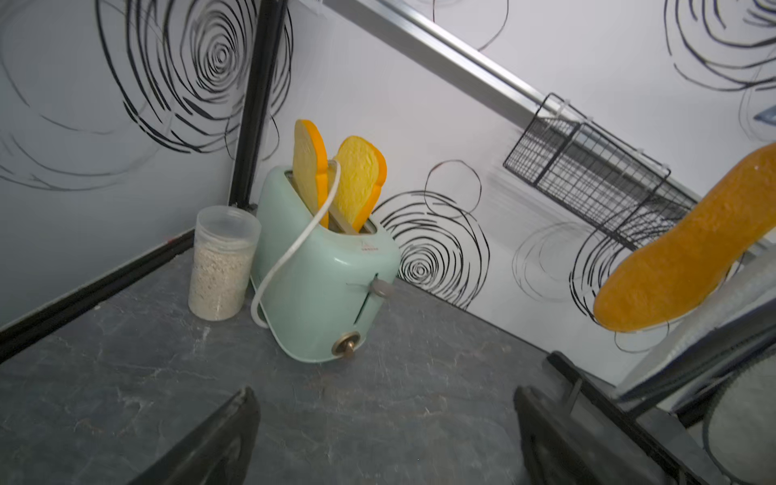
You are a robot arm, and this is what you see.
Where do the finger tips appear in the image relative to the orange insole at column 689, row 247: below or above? below
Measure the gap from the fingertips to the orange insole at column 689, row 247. 0.370 m
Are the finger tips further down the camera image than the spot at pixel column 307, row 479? no
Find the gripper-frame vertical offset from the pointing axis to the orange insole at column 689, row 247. 0.040 m down
